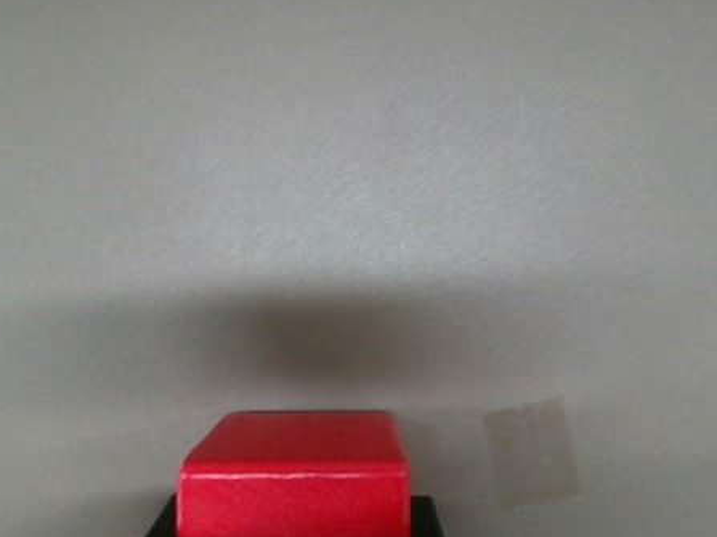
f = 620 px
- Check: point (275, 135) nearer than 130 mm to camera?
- no
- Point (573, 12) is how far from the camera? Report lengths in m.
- 0.178 m
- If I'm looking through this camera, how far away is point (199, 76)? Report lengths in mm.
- 175 mm
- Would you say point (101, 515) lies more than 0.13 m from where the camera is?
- yes
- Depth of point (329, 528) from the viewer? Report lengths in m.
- 0.124 m
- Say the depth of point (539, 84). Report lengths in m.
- 0.177 m
